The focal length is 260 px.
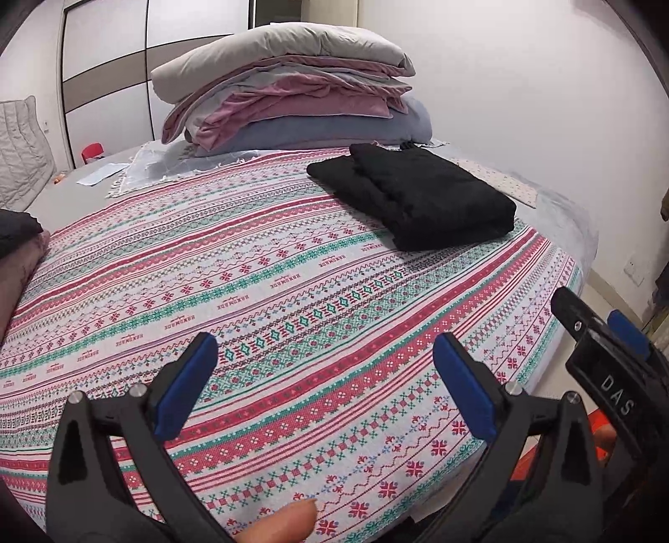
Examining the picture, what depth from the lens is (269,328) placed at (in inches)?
9.75

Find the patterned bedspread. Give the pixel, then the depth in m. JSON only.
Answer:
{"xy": [259, 318], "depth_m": 0.256}

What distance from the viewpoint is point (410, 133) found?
85.1 cm

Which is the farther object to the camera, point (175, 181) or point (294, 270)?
point (175, 181)

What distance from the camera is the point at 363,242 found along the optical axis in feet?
1.177

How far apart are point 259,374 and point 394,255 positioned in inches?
9.20

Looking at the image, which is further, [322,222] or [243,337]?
[322,222]

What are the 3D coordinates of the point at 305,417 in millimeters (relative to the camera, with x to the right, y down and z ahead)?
(-16, 120, 179)

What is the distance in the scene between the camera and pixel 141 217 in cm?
41.1

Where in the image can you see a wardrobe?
[105,63]

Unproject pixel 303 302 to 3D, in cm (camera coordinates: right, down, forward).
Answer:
(-2.4, 3.8, 27.4)

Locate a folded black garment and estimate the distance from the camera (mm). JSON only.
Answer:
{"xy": [418, 196], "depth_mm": 319}

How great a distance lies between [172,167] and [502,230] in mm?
846

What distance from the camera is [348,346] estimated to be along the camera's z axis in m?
0.235

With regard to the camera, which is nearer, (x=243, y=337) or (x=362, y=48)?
(x=243, y=337)

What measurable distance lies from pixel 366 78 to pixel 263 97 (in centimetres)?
34.3

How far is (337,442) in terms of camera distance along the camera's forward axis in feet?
0.537

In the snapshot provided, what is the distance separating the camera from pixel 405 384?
0.661 feet

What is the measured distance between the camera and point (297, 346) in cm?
23.2

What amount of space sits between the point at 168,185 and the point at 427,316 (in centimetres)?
62.3
